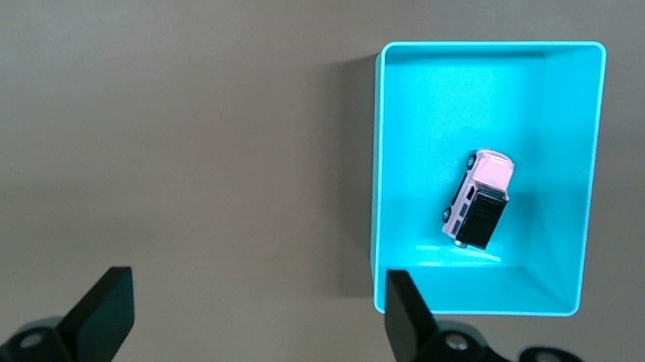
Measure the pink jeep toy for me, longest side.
about 5.1 inches
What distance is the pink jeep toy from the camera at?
about 21.0 inches
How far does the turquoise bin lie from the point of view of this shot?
about 21.9 inches
